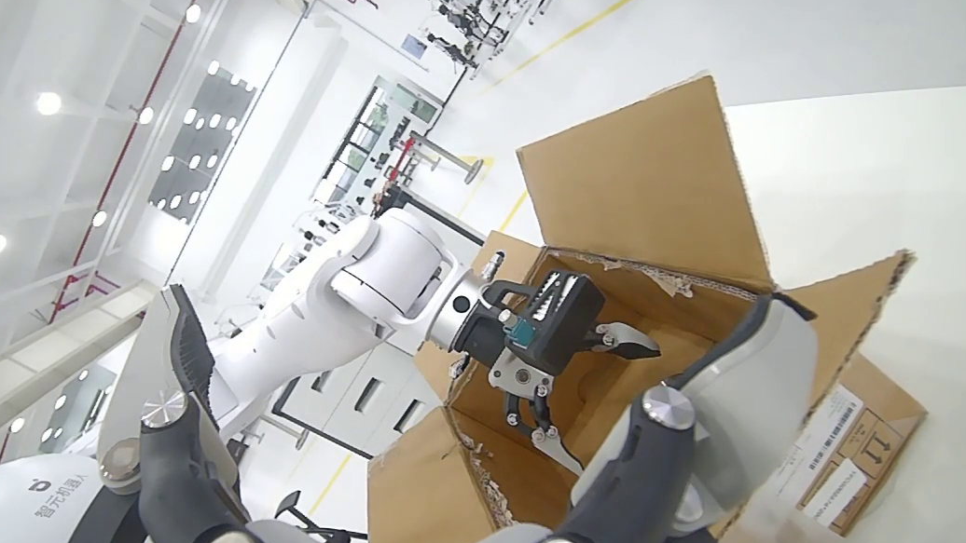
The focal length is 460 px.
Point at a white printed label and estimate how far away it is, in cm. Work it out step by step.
Location: (846, 481)
Edges: (814, 518), (858, 467)
Apparent size = √((858 - 814)² + (518 - 467)²) = 67 px
Real size ≈ 4.4 cm
Depth = focal length · real size / apparent size = 460 · 4.4 / 67 = 30.2 cm
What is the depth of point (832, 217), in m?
0.406
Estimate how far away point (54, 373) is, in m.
3.732
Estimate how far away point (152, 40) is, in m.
3.930
